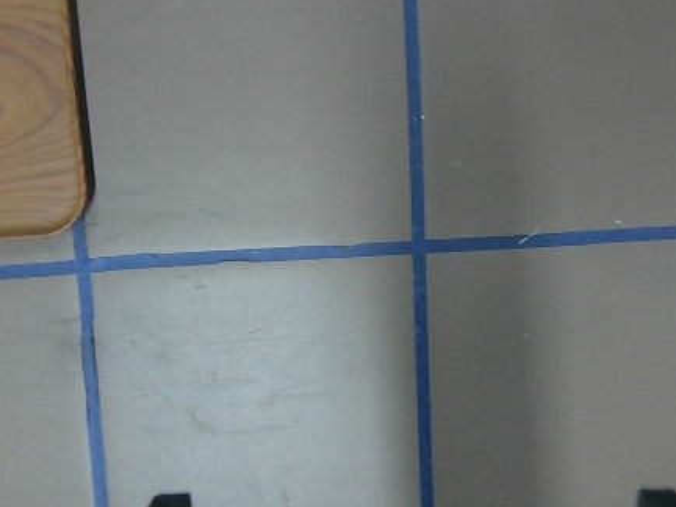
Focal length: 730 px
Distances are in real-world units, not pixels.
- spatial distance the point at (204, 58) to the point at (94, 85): 7.9 cm
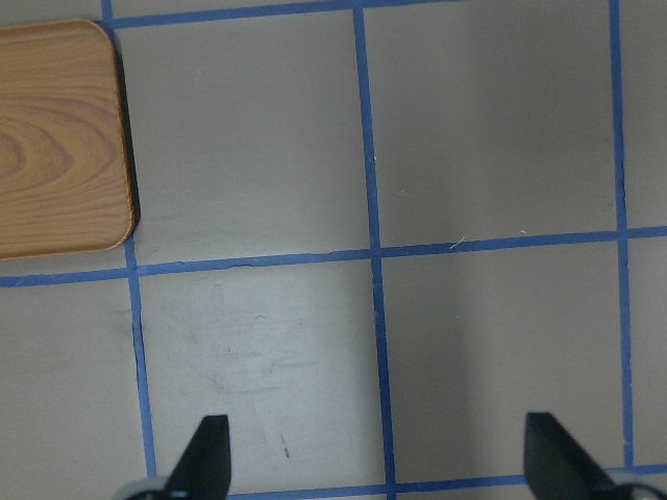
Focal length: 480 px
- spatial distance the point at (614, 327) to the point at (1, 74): 65.1 cm
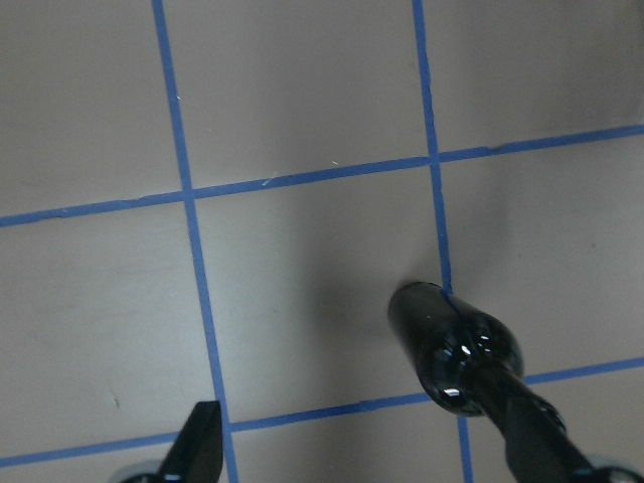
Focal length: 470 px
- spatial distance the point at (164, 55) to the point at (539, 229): 40.3 cm
